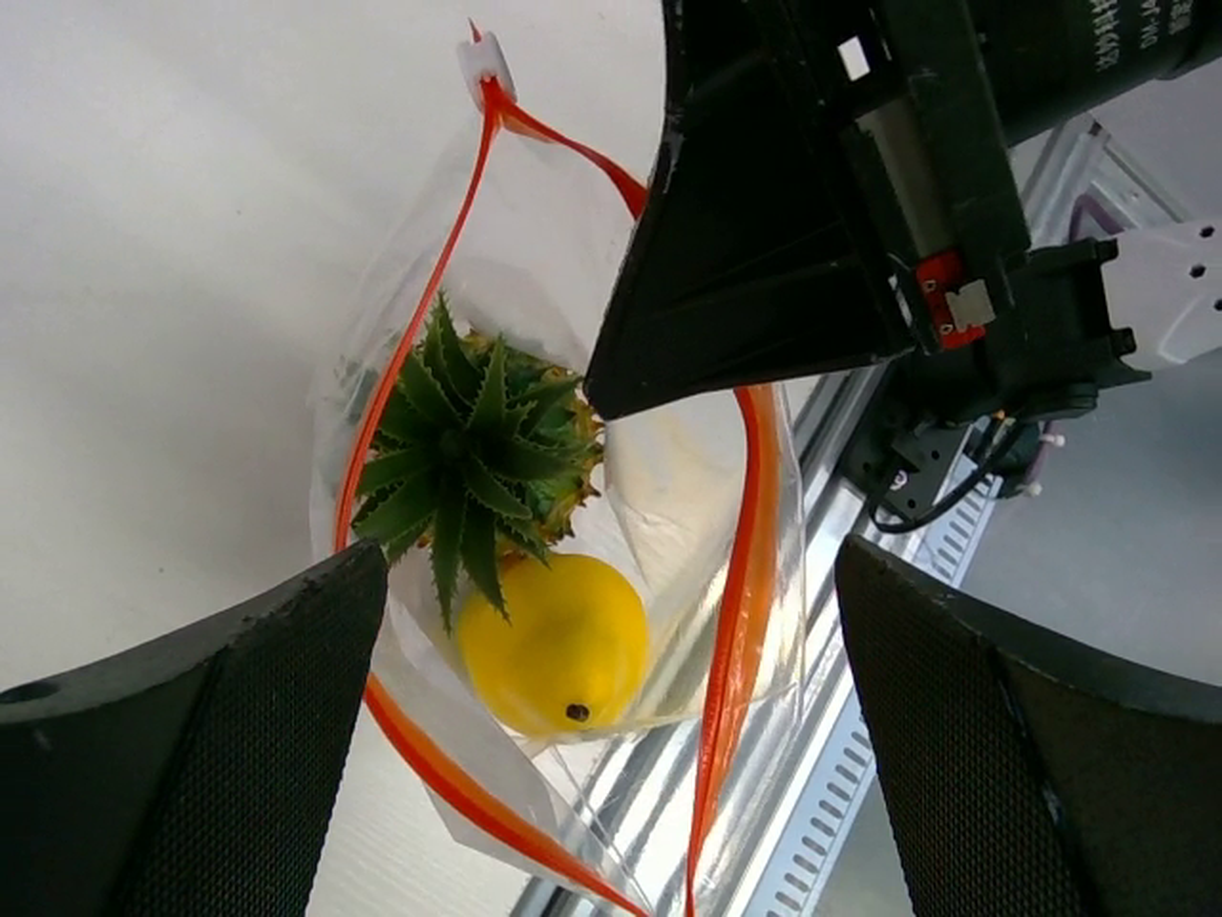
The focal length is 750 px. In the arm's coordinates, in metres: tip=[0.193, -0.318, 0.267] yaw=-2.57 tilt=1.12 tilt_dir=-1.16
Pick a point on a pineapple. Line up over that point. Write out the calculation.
Pineapple: pixel (485, 457)
Going straight down, the gripper lands at: (456, 596)
Error right in the picture ≈ -0.009 m (measured in the arm's xy plane; from this camera angle, the point appears right of the landing spot)
Error up in the picture ≈ 0.043 m
Picture right, in the arm's axes = (cos(yaw), sin(yaw)) = (cos(-2.57), sin(-2.57)) = (-0.841, -0.541)
Picture up, in the arm's axes = (-sin(yaw), cos(yaw)) = (0.541, -0.841)
Move = error right * picture right + error up * picture up = -0.009 * (-0.841, -0.541) + 0.043 * (0.541, -0.841) = (0.031, -0.031) m
Target = tip + move = (0.193, -0.318) + (0.031, -0.031) = (0.224, -0.349) m
Length of the move = sqrt(0.031^2 + (-0.031)^2) = 0.044 m
Already lined up (within 0.02 m)? 0.044 >= 0.02, so no
